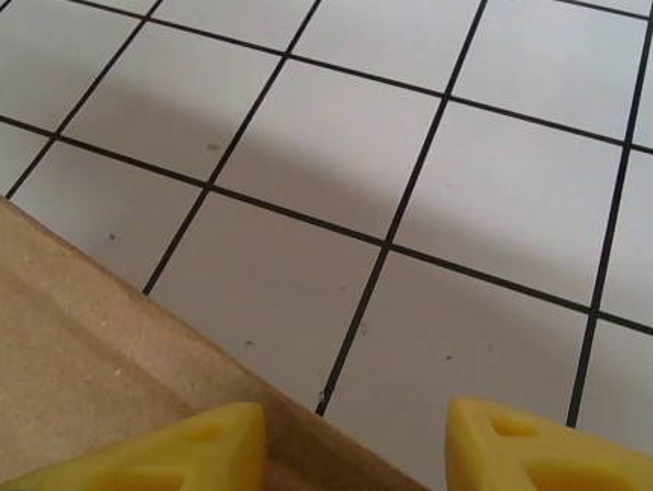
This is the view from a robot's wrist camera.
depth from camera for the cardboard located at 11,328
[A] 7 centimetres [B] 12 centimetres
B
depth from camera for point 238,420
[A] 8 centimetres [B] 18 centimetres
A
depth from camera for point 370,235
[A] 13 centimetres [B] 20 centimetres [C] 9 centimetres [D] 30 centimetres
D
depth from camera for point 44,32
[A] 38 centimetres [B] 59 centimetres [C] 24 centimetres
A
